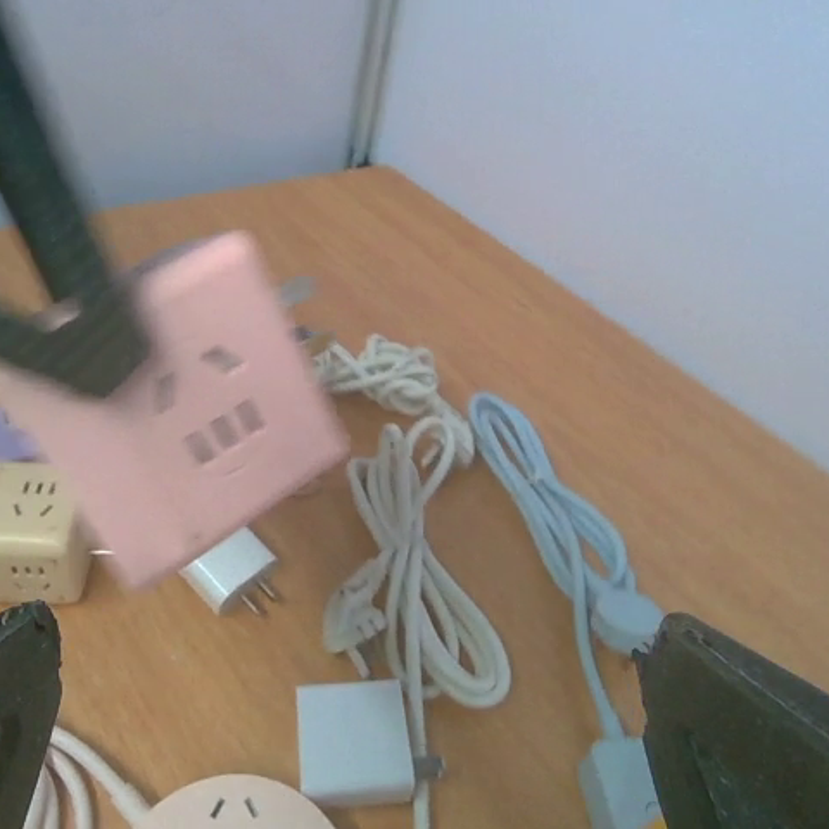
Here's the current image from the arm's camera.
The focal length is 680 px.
- How far in front of the end effector tip, along its axis, is the plug @ (14, 544)?
- Approx. 18.8cm
- How big is the sideways gap from the hand to the plug @ (14, 544), and which way?
- Left: 16.0cm
